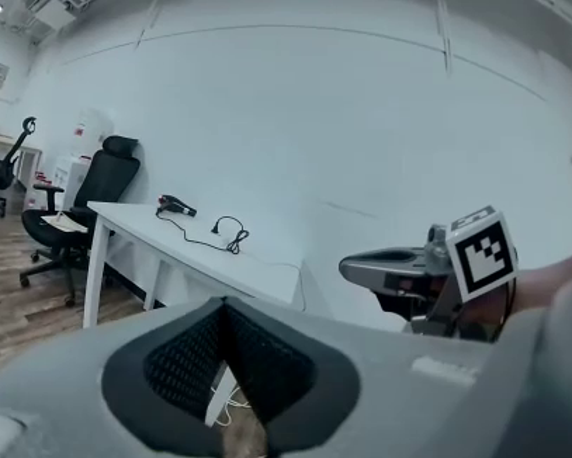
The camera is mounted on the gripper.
<question>distance from pixel (205, 2) to pixel (165, 99) (cm)? Number only.</question>
<answer>101.5</answer>
<question>Give an estimate of the distance between pixel (113, 10) and pixel (78, 156). (Unit: cm) Number only.</question>
<answer>227.2</answer>
<question>Give me the direct distance from pixel (269, 240) to pixel (246, 40). (Unit: cm) Number only.</question>
<answer>136.2</answer>
<question>camera to pixel (113, 10) distance pls
(Unit: cm) Number only.</question>
<answer>122.1</answer>
<question>which is nearer, pixel (205, 2) or pixel (99, 54)</question>
<answer>pixel (205, 2)</answer>
